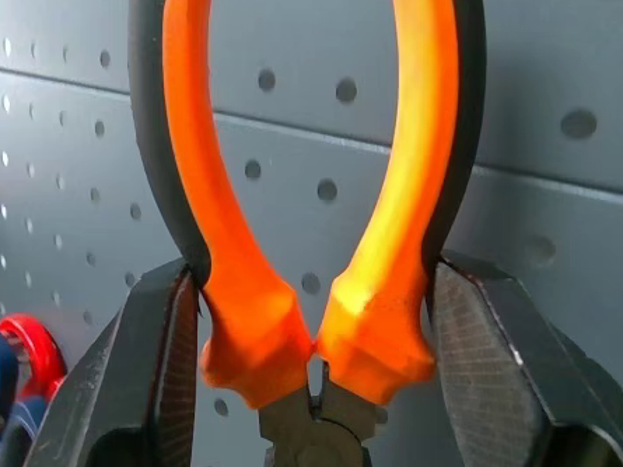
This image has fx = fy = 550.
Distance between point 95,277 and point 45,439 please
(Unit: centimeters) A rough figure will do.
Roughly 14cm in a straight line.
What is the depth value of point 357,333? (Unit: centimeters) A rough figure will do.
Estimated at 9cm.
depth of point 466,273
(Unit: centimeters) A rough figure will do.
Looks like 9cm.
